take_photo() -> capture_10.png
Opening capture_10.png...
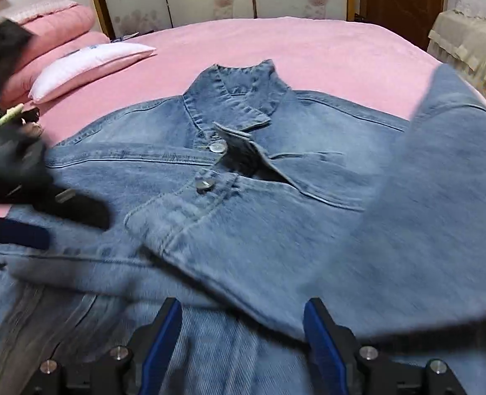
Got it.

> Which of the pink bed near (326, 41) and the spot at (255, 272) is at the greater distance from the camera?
The pink bed near (326, 41).
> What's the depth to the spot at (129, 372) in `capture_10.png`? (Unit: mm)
60 millimetres.
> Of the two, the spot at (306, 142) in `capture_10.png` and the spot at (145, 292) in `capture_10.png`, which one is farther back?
The spot at (306, 142) in `capture_10.png`.
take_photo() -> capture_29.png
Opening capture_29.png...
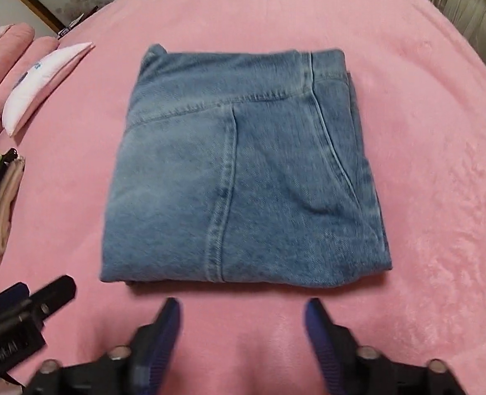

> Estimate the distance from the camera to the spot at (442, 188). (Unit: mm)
185 millimetres.
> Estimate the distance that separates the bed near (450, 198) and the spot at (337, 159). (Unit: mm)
117 millimetres.
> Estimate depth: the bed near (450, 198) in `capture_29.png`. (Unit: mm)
179 millimetres.
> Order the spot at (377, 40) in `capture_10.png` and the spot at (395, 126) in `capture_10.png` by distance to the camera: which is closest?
The spot at (395, 126) in `capture_10.png`.
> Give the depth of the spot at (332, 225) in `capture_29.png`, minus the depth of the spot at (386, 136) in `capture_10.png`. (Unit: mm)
-40 millimetres.
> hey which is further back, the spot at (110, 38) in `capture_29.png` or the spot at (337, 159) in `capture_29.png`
The spot at (110, 38) in `capture_29.png`.
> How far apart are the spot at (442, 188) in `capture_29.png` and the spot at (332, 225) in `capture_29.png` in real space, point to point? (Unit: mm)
121 millimetres.
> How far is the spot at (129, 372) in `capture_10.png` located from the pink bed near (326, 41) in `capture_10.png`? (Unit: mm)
791 millimetres.
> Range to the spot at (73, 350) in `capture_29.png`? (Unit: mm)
237 millimetres.
